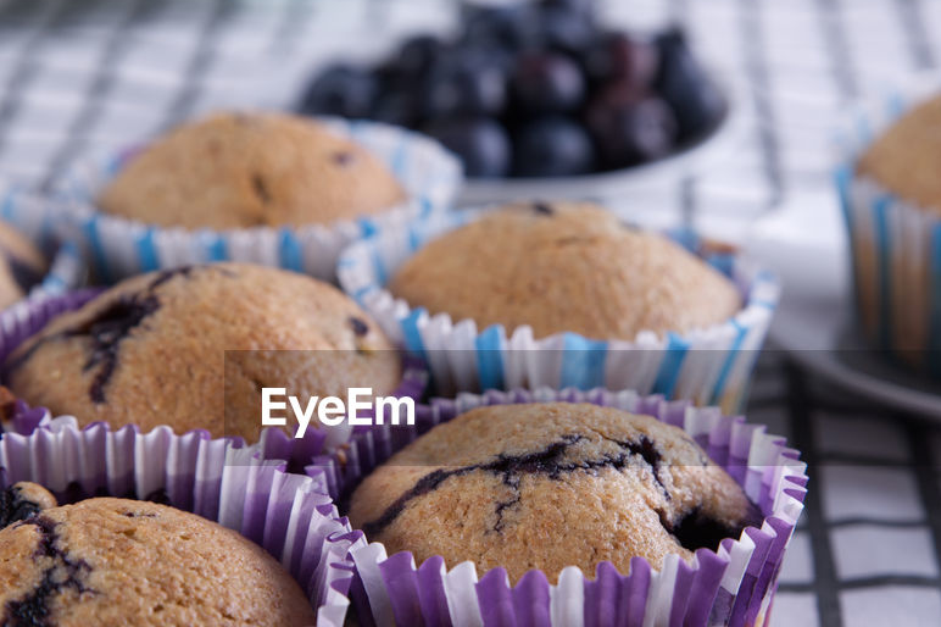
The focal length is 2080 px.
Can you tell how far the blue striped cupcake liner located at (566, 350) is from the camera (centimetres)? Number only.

33.9

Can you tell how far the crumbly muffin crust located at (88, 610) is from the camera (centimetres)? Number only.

27.5

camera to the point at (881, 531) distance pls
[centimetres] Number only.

36.4

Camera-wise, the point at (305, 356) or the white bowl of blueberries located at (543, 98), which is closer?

point at (305, 356)

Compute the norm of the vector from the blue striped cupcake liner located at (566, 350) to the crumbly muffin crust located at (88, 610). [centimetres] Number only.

9.9

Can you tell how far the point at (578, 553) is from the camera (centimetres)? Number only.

28.9

